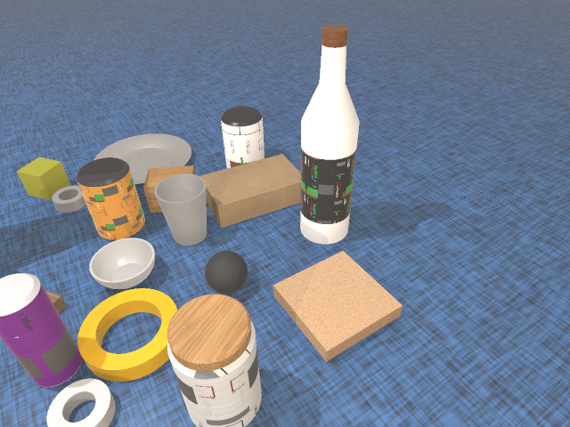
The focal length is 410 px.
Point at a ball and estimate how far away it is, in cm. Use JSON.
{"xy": [226, 271], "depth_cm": 52.4}
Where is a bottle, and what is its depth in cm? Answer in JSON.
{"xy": [329, 146], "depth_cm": 52.5}
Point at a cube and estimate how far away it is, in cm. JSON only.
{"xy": [44, 178], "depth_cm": 70.9}
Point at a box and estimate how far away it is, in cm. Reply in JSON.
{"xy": [252, 189], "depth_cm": 66.8}
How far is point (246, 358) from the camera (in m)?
0.358
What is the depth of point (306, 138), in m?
0.536
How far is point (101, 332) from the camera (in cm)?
50.3
